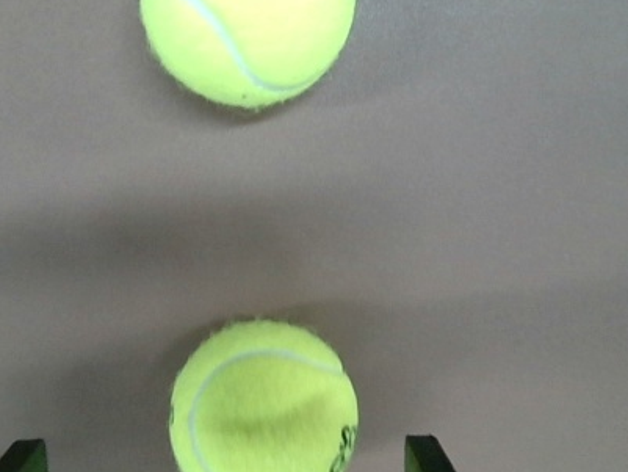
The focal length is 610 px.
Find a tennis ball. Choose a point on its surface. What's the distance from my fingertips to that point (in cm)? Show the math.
Where the fingertips would meet: pixel (226, 449), depth ≈ 16.4 cm
Tennis ball: pixel (265, 402), depth ≈ 19.3 cm
Ahead = object depth - fingertip depth = 19.3 - 16.4 = 2.9 cm
Right of the fingertips ≈ 1.0 cm
Down from the fingertips ≈ -0.4 cm
Distance = sqrt(ahead^2 + right^2 + down^2) = sqrt(2.9^2 + 1.0^2 + (-0.4)^2) = 3.1 cm
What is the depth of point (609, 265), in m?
0.237
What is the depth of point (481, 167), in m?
0.230
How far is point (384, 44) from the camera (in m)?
0.222
